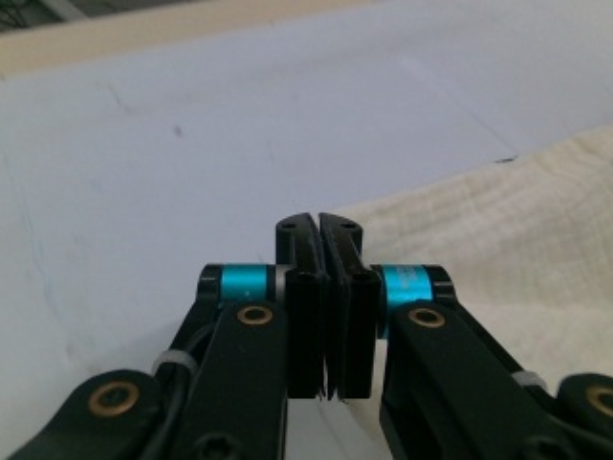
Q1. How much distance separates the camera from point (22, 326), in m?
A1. 0.159

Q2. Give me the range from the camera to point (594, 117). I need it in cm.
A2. 31.9

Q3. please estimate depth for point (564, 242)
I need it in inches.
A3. 9.1

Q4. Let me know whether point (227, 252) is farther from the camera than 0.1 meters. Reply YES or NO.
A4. YES

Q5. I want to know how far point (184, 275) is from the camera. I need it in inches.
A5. 7.3

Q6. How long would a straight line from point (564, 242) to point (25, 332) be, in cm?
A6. 26.2

